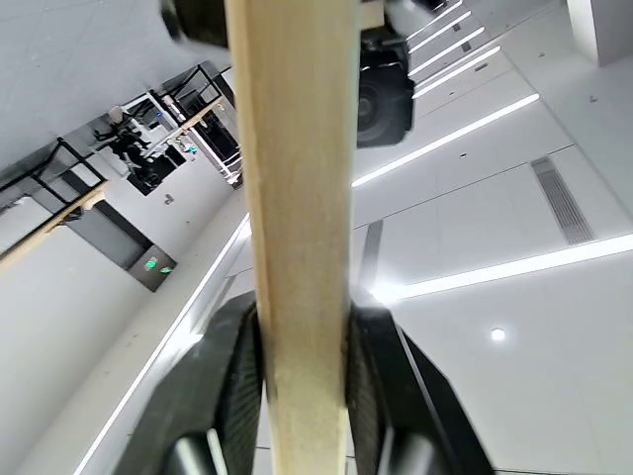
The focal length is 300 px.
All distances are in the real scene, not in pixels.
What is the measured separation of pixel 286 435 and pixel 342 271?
55 millimetres

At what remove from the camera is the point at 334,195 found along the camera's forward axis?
6.7 cm

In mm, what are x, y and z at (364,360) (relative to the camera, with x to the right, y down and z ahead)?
(12, 23, 69)

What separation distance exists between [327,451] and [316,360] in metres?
0.034

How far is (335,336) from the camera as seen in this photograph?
0.077m

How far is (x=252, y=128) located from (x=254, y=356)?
0.053 meters

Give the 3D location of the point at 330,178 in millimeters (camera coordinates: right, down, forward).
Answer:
(4, -18, 66)

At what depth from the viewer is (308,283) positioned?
72mm

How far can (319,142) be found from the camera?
0.209 ft

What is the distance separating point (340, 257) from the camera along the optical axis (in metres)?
0.071

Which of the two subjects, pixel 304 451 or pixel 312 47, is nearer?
pixel 312 47

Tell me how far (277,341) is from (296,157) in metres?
0.045

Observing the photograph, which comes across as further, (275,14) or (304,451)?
(304,451)

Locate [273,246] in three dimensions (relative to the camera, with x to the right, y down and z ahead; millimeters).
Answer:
(-10, -3, 70)

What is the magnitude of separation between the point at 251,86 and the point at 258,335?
0.187 ft

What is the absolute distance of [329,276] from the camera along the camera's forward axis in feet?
0.236

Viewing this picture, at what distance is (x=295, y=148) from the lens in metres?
0.064

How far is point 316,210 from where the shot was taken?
0.068 meters

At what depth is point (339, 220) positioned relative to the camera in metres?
0.069

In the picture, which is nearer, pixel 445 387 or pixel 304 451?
pixel 445 387

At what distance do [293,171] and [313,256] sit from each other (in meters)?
0.020
